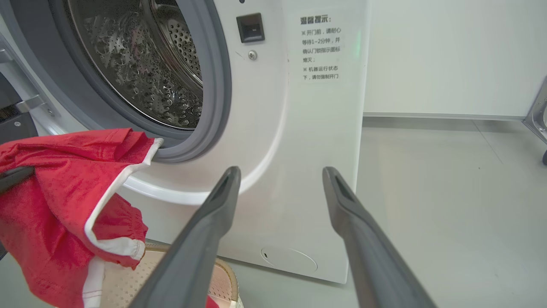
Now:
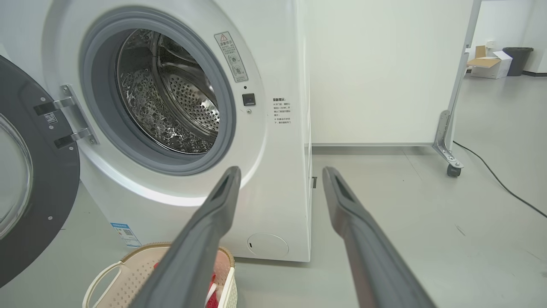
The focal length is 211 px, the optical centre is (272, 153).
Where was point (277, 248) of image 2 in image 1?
[301, 263]
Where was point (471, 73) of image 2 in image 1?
out of view
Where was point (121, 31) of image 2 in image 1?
out of view
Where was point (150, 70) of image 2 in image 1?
[141, 14]
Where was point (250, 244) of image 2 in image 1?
[265, 255]
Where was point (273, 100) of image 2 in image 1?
[302, 22]
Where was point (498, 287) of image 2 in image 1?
out of view
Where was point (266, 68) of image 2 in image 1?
out of view
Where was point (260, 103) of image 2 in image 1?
[272, 36]
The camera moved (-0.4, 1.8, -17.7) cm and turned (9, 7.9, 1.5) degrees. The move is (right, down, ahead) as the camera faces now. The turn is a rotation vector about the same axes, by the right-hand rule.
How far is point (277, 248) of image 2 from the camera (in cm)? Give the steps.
Same point in image 1: (301, 263)
Lens distortion: small
Without the rotation = (301, 263) rotated by (-9, -7.9, -1.5) degrees = (277, 307)
Parallax in y = 307 - 248 = 59 px
Pixels from centre = 307 - 153 = 154 px
Depth = (focal length * move down - pixels from centre * move ahead) / parallax = (211 * 1.8 - 154 * (-17.7)) / 59 = (379.8 - (-2725.8)) / 59 = 3105.6 / 59 = 52.6 cm
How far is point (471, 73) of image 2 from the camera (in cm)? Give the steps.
Same point in image 1: out of view, so can't triangulate
Depth by eye: about 219.1 cm
